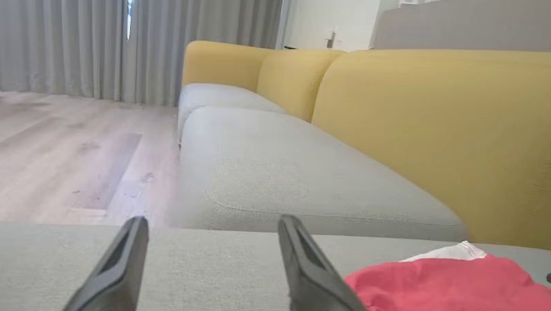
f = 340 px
Distance of the yellow backrest at (458, 130) relative to point (20, 73)?
Answer:
Approximately 3.73 m.
What's the camera's distance to point (70, 52)?
Answer:
Approximately 3.13 m.
Depth difference? point (230, 66) vs. the yellow backrest at (458, 130).
Answer:
Approximately 1.89 m.
Which of point (255, 71) and point (480, 152) is the camera farther from?
Answer:
Point (255, 71).
In this picture, how far from the camera is point (107, 154)?
Answer:
Approximately 1.73 m.
Report the depth value at point (20, 73).
Answer:
Approximately 3.03 m.
What's the distance from my viewpoint to point (541, 305)?
Answer:
Approximately 0.31 m.
Can you estimate how far point (541, 305) is from point (230, 66)?
Answer:
Approximately 2.65 m.
